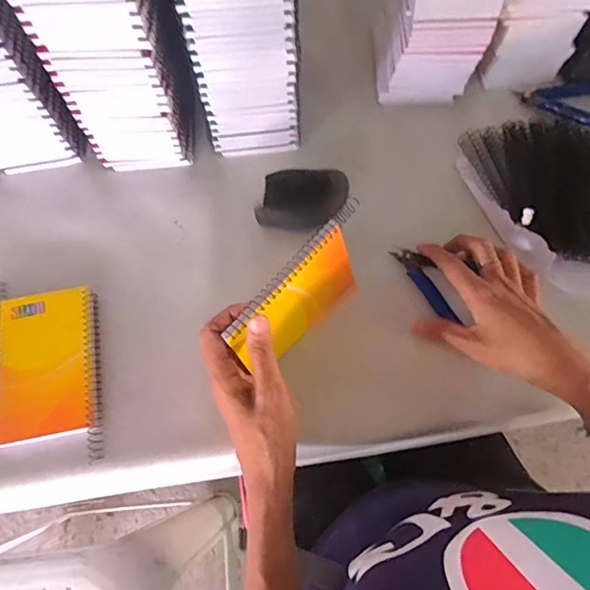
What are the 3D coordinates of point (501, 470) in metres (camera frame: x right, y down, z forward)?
(0.244, 0.207, 0.551)

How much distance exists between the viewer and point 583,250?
1.496ft

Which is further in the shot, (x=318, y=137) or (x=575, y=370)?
(x=318, y=137)

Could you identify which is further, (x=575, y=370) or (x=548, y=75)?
(x=548, y=75)

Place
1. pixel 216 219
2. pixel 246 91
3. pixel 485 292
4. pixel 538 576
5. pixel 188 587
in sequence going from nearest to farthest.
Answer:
pixel 538 576 < pixel 485 292 < pixel 246 91 < pixel 216 219 < pixel 188 587

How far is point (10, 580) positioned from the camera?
572 millimetres

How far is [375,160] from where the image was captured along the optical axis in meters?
0.505

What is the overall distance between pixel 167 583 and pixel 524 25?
0.796 meters

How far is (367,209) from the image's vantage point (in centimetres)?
48.5

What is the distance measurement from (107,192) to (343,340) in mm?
291

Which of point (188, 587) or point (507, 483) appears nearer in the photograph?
point (507, 483)

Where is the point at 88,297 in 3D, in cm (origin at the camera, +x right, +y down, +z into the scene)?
(-19.2, 0.2, 43.3)

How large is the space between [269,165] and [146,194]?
5.21 inches

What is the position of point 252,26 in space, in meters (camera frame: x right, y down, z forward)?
(-0.034, -0.215, 0.373)

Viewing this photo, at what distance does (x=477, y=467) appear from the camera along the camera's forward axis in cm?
55.6

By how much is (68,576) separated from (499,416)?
0.542 m

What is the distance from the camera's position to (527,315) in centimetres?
36.4

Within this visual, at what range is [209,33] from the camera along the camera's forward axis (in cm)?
37.5

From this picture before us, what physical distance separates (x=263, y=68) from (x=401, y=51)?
0.511 feet

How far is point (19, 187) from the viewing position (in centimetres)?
49.2

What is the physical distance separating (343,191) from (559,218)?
0.710ft

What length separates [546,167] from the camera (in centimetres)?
48.0

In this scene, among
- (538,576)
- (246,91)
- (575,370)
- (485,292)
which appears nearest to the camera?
(538,576)
